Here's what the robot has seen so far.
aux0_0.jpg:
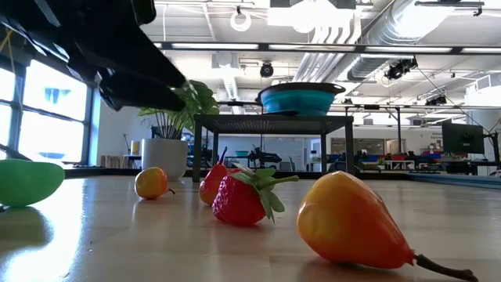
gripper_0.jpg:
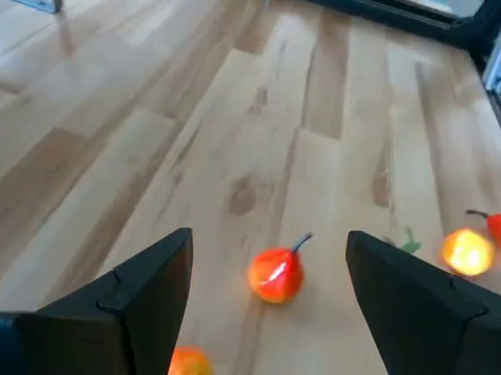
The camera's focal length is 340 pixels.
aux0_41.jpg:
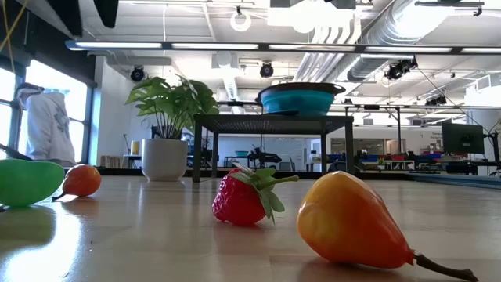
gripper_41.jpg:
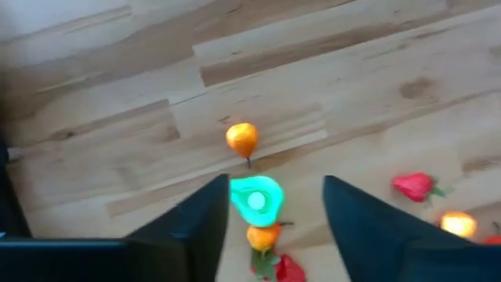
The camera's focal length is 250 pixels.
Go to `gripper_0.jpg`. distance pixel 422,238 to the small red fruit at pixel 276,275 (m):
0.134
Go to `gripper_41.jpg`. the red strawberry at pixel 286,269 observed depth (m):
0.267
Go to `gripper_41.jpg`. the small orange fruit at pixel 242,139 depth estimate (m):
0.243
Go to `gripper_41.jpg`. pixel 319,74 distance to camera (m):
0.269
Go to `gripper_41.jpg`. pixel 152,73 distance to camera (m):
0.256
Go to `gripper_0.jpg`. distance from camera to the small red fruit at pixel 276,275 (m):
0.185
